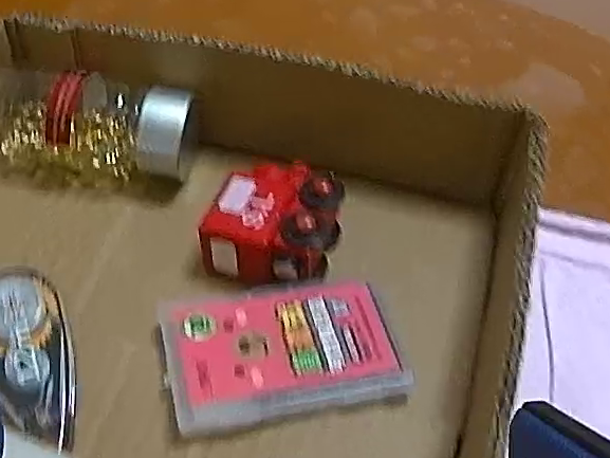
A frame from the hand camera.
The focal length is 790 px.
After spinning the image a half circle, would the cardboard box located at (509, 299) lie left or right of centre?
Left.

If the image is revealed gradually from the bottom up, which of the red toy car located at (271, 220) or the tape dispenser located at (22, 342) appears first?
The tape dispenser.

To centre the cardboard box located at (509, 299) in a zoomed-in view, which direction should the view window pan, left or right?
Right.

